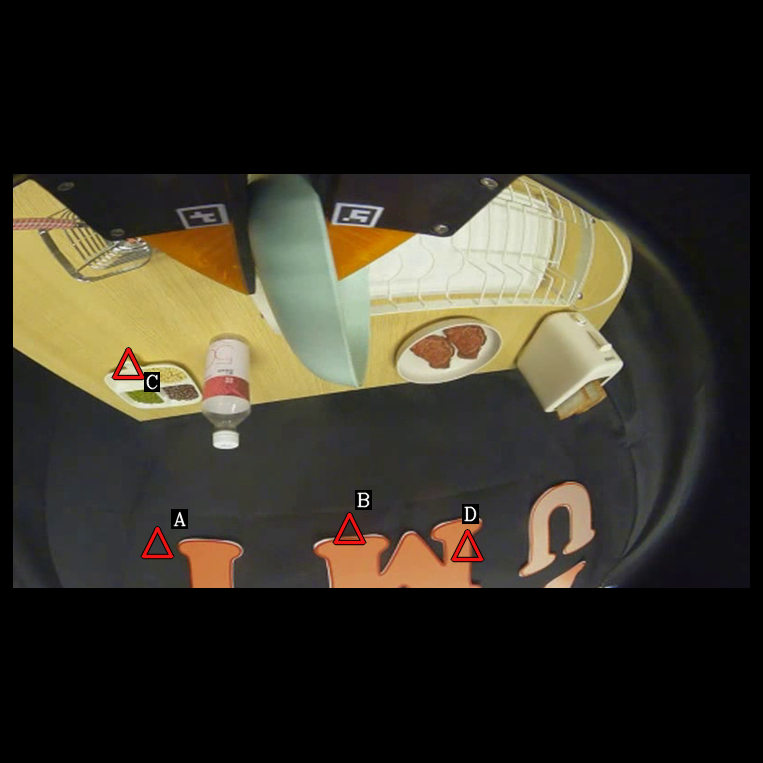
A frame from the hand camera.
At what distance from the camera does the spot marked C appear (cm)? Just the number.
33
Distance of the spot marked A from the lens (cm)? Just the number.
40
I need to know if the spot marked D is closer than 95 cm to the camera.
Yes
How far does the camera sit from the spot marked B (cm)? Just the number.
49
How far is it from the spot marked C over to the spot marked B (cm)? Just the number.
50
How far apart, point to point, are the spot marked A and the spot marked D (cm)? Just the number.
64
